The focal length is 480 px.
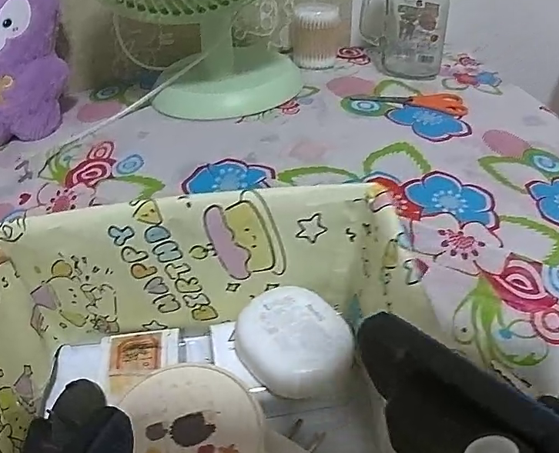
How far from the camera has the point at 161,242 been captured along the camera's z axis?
0.694 ft

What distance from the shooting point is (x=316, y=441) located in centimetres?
20.7

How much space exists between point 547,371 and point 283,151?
0.282 meters

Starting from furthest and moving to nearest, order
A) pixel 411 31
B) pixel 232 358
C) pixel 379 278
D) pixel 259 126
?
1. pixel 411 31
2. pixel 259 126
3. pixel 232 358
4. pixel 379 278

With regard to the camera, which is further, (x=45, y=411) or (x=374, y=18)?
(x=374, y=18)

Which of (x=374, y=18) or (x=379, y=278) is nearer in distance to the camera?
(x=379, y=278)

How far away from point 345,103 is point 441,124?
104mm

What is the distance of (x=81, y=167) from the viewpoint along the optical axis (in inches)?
16.66

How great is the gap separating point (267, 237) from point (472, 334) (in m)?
0.138

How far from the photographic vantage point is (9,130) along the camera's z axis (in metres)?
0.470

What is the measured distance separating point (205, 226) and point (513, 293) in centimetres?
20.0

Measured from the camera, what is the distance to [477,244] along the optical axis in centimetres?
31.0

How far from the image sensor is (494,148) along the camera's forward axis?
16.43 inches

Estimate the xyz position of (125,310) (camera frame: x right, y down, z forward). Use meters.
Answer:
(-0.079, 0.041, 0.231)

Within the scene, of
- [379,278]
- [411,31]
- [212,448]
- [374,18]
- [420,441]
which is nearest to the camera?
[420,441]

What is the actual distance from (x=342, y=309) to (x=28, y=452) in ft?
0.569

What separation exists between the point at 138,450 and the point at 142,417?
0.61 inches

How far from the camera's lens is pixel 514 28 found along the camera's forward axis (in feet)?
2.261

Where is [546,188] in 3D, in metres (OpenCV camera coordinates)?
(0.232, -0.038, 0.369)

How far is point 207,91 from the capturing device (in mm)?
477

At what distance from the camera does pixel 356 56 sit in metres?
0.603

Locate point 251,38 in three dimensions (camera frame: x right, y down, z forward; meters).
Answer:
(-0.041, -0.256, 0.606)

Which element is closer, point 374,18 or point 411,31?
point 411,31
